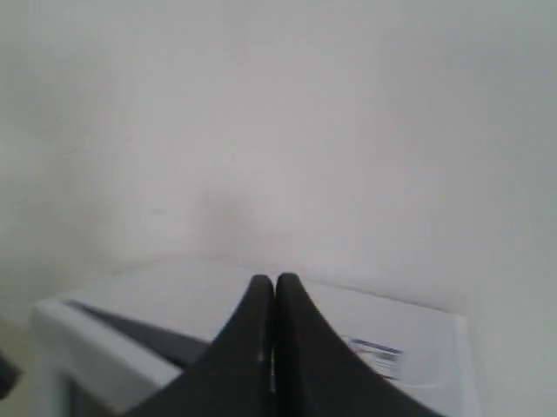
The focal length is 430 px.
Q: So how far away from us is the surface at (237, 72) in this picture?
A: 68.3 centimeters
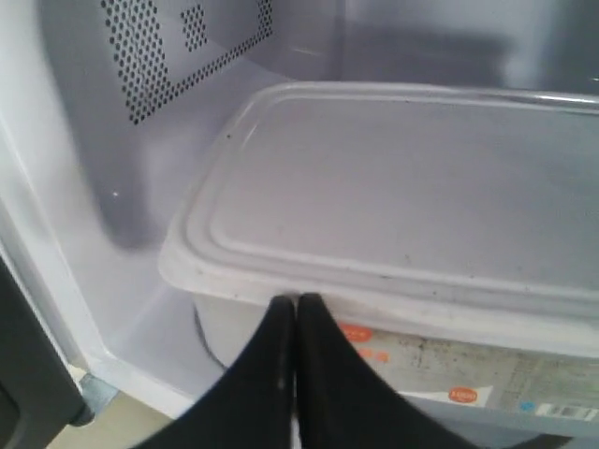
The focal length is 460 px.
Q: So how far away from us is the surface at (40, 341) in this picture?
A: 16.8 centimeters
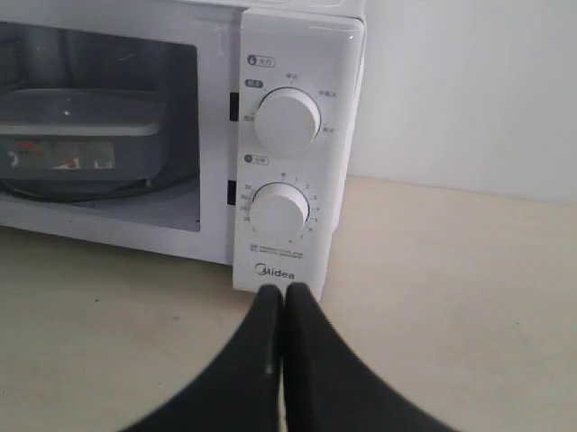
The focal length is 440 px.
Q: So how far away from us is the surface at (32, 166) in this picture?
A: 44.6 centimeters
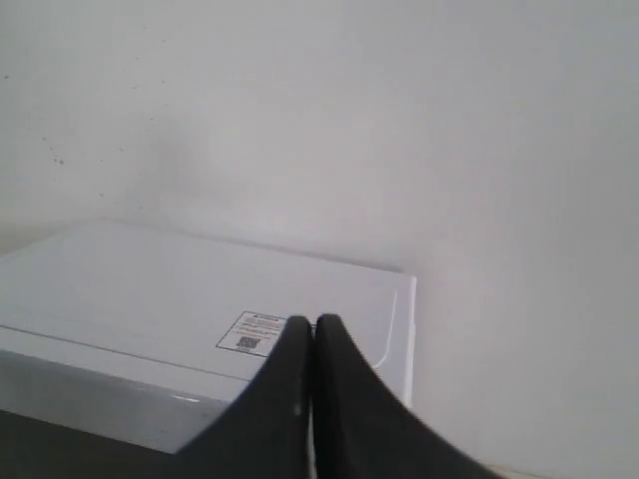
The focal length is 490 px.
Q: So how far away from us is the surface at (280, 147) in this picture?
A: 59.1 centimeters
